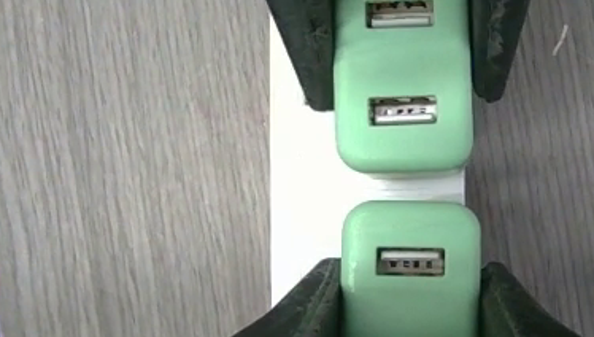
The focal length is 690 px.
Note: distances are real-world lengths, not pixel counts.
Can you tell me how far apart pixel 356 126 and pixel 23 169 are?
0.128m

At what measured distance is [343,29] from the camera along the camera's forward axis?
12.7cm

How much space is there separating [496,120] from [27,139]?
0.449 ft

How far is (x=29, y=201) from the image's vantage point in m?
0.217

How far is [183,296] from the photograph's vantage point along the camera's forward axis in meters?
0.208

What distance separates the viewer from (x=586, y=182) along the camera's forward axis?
190mm

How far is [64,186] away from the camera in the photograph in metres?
0.215

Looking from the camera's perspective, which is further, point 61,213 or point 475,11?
point 61,213

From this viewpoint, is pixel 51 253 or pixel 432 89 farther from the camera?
pixel 51 253

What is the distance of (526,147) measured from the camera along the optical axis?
0.193 meters

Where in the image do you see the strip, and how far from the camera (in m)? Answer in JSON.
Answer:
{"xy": [302, 201], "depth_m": 0.170}

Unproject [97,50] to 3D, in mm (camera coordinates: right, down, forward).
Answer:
(-56, -34, 215)

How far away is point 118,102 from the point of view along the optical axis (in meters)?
0.213

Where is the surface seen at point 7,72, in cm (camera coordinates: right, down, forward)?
(-8.3, -2.8, 21.9)

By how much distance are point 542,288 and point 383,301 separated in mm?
90

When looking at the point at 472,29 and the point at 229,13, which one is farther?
the point at 229,13

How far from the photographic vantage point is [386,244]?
0.123 m

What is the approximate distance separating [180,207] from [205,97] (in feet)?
0.108
